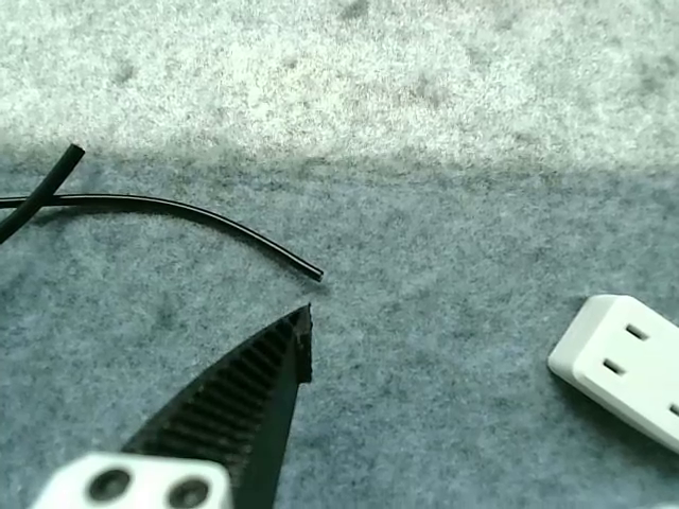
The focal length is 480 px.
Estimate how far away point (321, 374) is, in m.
0.155
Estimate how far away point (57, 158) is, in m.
0.169
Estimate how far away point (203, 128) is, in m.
0.167
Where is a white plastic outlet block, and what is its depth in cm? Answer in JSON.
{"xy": [617, 360], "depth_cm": 13.4}
